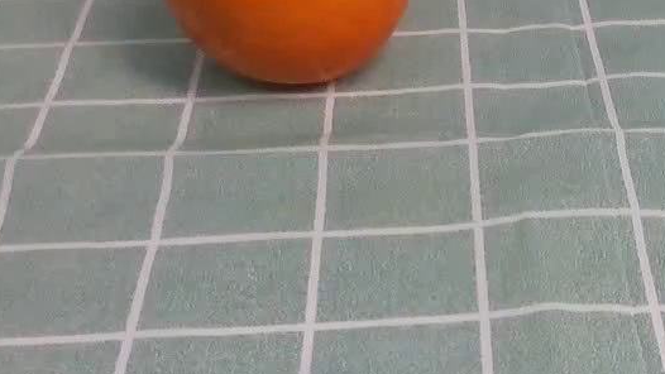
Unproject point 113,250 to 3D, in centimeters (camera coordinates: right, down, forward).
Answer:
(-6.4, 2.0, 35.5)

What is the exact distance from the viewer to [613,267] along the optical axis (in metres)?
0.321

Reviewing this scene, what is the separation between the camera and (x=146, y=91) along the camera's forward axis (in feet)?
1.394

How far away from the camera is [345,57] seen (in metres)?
0.400

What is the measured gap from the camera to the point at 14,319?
1.101ft

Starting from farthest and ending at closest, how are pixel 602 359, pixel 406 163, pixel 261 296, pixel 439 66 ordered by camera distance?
pixel 439 66, pixel 406 163, pixel 261 296, pixel 602 359

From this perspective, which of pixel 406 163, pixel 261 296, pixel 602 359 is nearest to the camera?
pixel 602 359

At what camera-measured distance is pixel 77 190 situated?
1.248 feet

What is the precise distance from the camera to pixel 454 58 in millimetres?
423

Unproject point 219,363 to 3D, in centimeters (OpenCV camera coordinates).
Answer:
(-3.0, 4.7, 31.1)

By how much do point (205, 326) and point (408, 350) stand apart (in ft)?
0.190

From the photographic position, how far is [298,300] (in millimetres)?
328

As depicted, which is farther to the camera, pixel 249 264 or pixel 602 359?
pixel 249 264

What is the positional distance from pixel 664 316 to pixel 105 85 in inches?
8.77

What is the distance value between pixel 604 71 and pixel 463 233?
0.102 metres

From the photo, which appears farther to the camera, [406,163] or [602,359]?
[406,163]

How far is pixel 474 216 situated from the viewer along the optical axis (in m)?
0.348

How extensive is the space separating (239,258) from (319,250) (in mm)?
23

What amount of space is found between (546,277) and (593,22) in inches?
5.82

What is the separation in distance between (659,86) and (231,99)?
149 millimetres

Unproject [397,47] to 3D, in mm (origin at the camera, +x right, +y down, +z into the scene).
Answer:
(24, -52, 434)

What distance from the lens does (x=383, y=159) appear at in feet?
1.229

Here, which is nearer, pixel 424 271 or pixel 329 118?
pixel 424 271
